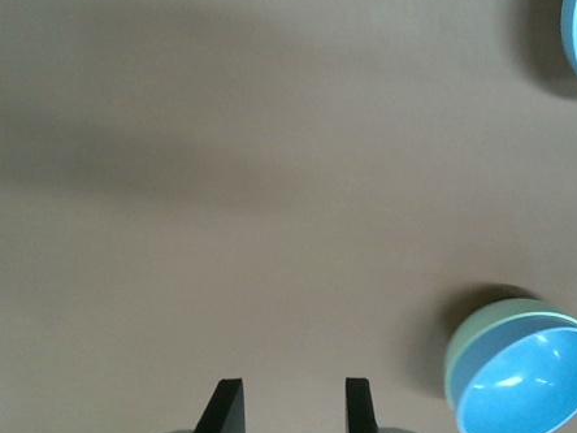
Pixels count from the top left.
Q: Let me know the depth of the green bowl at x=469, y=340.
A: Approximately 0.401 m.
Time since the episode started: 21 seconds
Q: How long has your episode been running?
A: 21 seconds
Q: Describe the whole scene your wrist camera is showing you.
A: I'm looking down at a plain, greyish-beige surface that is mostly empty. A few nested bowls, green and blue, sit at the lower right, and part of another blue object is cut off at the upper right corner. Two dark gripper fingers show at the bottom edge.
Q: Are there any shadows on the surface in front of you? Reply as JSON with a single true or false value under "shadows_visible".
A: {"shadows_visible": true}
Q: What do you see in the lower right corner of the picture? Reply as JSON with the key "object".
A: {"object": "nested bowls"}
